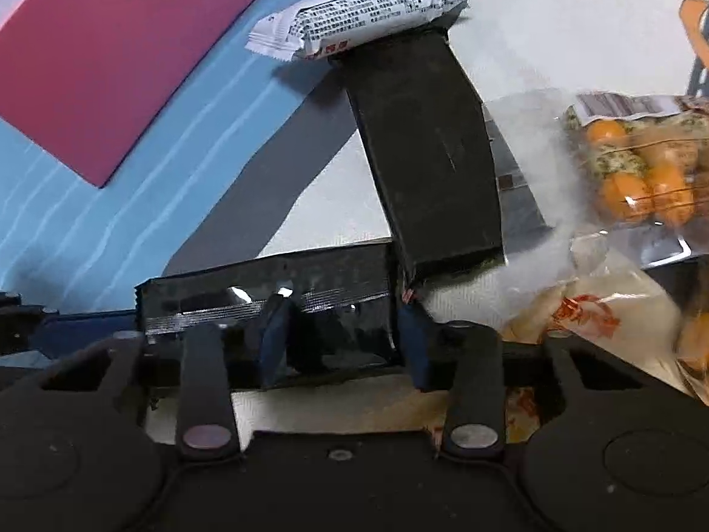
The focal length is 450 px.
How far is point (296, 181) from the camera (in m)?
0.201
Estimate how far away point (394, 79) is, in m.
0.197
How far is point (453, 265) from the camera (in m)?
0.157
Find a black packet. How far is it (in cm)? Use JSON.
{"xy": [416, 106], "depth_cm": 18.8}
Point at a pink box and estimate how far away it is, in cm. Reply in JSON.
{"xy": [76, 26], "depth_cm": 16.6}
